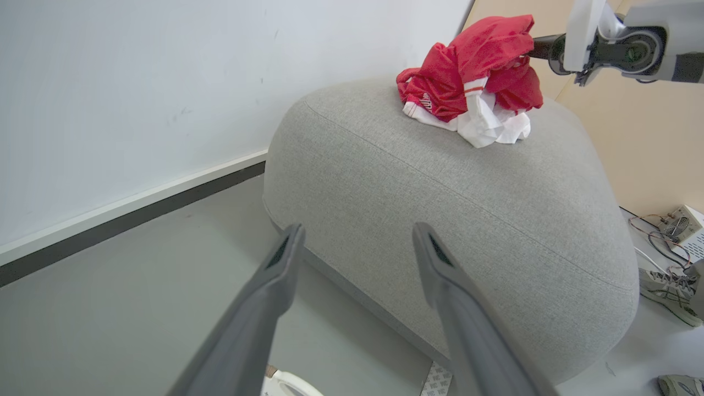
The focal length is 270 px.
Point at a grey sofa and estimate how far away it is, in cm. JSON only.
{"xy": [440, 181], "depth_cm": 33.5}
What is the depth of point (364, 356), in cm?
47.6
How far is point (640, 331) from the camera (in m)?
0.706
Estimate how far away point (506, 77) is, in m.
0.321
